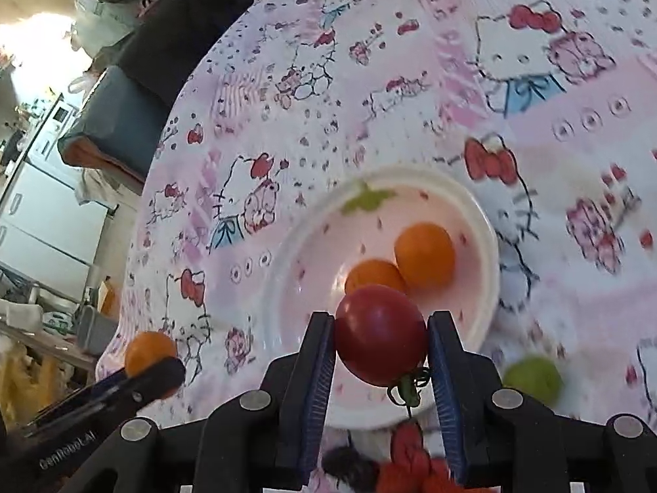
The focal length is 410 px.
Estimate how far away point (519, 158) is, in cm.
26.0
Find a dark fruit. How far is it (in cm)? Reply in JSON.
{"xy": [355, 468], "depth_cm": 22.6}
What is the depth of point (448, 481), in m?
0.19
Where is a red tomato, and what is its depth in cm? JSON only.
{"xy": [381, 333], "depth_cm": 11.1}
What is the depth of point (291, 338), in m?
0.31
